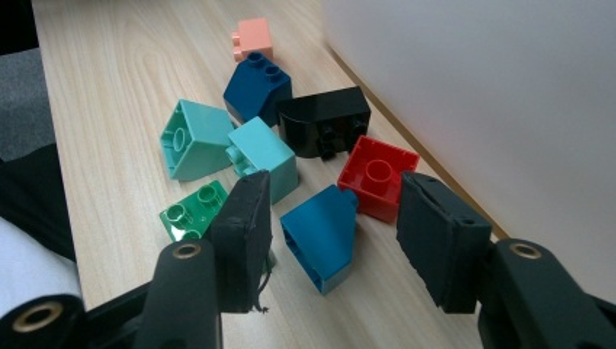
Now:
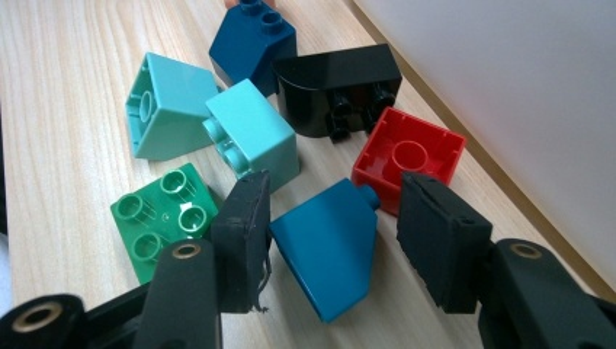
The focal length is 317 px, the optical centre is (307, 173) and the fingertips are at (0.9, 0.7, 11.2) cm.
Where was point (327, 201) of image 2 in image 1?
[321, 201]
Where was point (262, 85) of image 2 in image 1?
[267, 120]
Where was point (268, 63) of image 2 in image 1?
[271, 103]
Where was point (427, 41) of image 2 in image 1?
[389, 83]
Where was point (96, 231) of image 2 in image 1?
[142, 237]
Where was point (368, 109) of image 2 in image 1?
[348, 135]
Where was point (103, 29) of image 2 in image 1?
[134, 79]
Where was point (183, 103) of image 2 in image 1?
[210, 136]
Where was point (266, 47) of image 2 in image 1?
[269, 91]
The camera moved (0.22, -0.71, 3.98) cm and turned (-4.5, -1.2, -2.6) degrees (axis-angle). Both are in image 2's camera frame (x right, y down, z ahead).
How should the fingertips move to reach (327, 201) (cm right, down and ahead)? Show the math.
In image 1: (321, 201)
Lens distortion: small
Corrected for the turn = (321, 201) rotated by (4.5, 1.2, 2.6) degrees = (327, 177)
Disparity in y = 177 - 201 = -24 px
Pixels from centre = 177 - 173 = 4 px
Depth = (focal length * move down - pixels from centre * move ahead) / disparity = (317 * (-0.71) - 4 * 3.98) / (-24) = (-225.07 - 15.92) / (-24) = -240.99 / (-24) = 10.0 cm
Right of the camera = (x - centre x) * depth / focal length = (327 - 307) * 10.0 / 317 = 0.6 cm
Down from the camera = (y - centre y) * depth / focal length = (201 - 173) * 10.0 / 317 = 0.9 cm
Offset = (right, down, depth) - fingertips = (0.6, 0.9, 10.0) - (0.9, 0.7, 11.2) = (-0.3, 0.2, -1.2) cm
If I closed now, would that point be between the fingertips? yes
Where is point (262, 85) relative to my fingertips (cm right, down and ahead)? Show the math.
In image 1: (267, 120)
Lens distortion: small
Corrected for the turn = (267, 120) rotated by (4.5, 1.2, 2.6) degrees = (276, 93)
Disparity in x = 276 - 262 = 14 px
Pixels from centre = 276 - 307 = -31 px
Depth = (focal length * move right - pixels from centre * move ahead) / disparity = (317 * 0.22 - (-31) * 3.98) / 14 = (69.74 - (-123.38)) / 14 = 193.12 / 14 = 13.8 cm
Right of the camera = (x - centre x) * depth / focal length = (262 - 307) * 13.8 / 317 = -2.0 cm
Down from the camera = (y - centre y) * depth / focal length = (85 - 173) * 13.8 / 317 = -3.8 cm
Offset = (right, down, depth) - fingertips = (-2.0, -3.8, 13.8) - (0.9, 0.7, 11.2) = (-2.9, -4.5, 2.6) cm
If I closed now, would that point be between the fingertips? no
